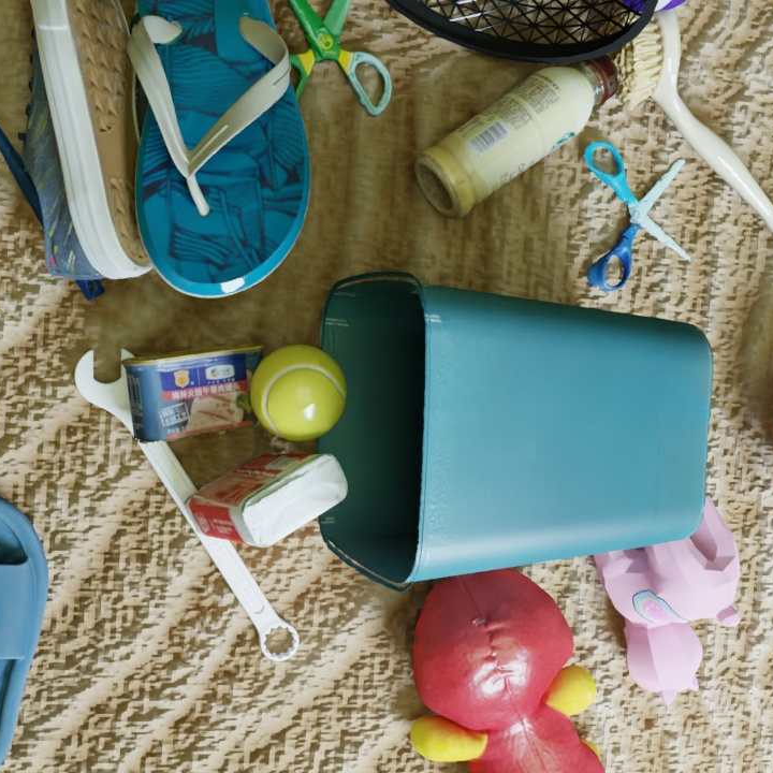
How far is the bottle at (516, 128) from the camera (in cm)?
73.1
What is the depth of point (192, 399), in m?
0.665
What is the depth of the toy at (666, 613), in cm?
75.1
